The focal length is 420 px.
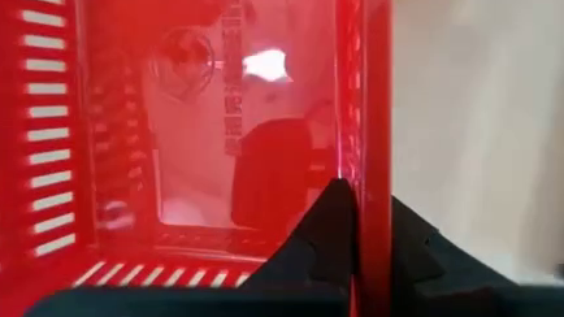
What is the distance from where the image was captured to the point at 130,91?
210 mm

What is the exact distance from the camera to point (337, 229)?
7.7 cm

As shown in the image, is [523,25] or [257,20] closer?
[257,20]

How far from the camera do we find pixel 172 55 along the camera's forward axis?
203 mm

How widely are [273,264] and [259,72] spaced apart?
0.140 metres

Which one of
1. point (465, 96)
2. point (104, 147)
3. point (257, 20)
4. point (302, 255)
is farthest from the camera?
point (465, 96)

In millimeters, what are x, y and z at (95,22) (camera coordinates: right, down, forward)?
(-92, -67, 208)

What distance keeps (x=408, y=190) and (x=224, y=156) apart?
0.455 ft

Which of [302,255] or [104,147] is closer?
[302,255]

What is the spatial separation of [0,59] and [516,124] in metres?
0.308

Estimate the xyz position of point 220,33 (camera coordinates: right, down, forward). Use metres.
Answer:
(-0.029, -0.058, 0.195)

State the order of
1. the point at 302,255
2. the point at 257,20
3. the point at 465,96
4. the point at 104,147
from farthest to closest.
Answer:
the point at 465,96 → the point at 104,147 → the point at 257,20 → the point at 302,255

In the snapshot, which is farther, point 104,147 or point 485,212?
point 485,212

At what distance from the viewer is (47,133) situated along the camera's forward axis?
0.199 m

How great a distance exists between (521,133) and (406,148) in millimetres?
92

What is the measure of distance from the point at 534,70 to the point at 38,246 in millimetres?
324

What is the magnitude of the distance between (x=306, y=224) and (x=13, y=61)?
0.545 feet

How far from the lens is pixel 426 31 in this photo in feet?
0.894

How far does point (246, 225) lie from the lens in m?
0.208

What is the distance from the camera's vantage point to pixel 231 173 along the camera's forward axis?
20.5cm

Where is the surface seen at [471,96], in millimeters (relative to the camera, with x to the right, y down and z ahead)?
(131, -43, 284)

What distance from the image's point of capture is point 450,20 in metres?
0.275

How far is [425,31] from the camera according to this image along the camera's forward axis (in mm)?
273
